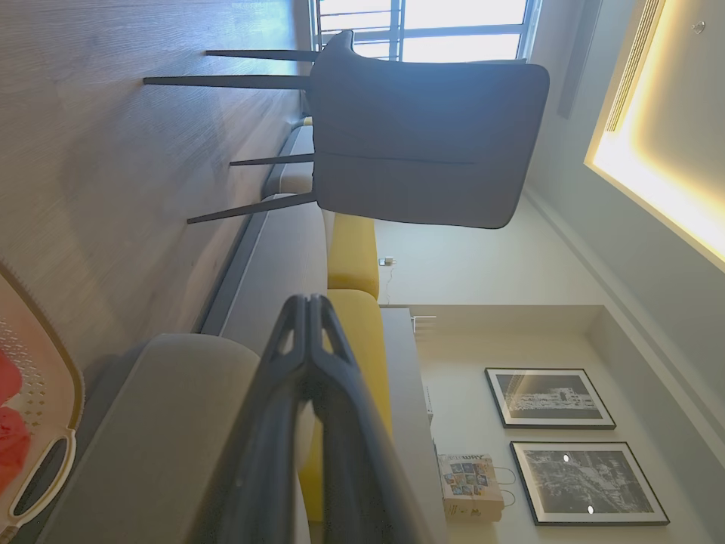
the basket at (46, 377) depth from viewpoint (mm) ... 407
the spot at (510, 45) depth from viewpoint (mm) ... 3544
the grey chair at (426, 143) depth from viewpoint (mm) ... 867
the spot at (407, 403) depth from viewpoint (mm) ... 1863
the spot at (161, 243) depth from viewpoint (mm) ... 886
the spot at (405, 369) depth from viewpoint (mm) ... 2038
